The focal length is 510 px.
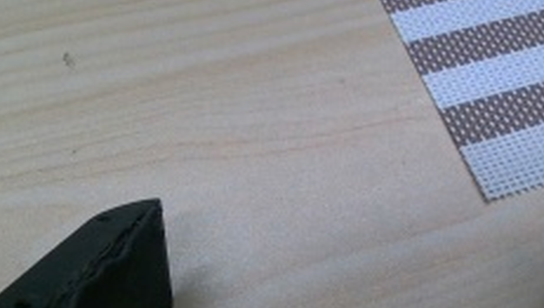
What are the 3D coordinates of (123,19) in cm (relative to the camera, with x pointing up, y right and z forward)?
(3.6, -3.9, 14.8)

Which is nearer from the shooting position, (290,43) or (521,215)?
(521,215)

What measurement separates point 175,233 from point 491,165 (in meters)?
0.071

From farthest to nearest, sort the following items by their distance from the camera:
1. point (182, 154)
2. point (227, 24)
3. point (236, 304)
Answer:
point (227, 24) → point (182, 154) → point (236, 304)

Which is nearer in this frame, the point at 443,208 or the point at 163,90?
the point at 443,208

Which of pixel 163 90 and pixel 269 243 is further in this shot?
pixel 163 90

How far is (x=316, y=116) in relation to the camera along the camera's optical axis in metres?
0.124

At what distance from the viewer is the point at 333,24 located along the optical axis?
14.0 cm

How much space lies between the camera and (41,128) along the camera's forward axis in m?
0.130

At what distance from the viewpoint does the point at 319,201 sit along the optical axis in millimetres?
111

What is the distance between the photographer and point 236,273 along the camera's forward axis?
0.342 ft

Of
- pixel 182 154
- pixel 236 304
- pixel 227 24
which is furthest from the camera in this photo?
pixel 227 24

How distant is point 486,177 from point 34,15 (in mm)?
127

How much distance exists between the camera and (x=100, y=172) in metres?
0.121

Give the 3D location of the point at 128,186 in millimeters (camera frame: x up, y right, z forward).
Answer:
(-8, -32, 118)

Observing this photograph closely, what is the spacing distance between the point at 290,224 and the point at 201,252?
0.020m

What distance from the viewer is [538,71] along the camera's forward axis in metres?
0.124

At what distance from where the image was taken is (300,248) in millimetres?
106

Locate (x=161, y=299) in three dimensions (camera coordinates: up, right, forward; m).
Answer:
(-0.027, -0.020, 0.095)

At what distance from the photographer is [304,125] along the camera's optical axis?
0.123 metres

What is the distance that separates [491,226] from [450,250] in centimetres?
1.1

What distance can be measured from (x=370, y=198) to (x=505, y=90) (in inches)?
1.79
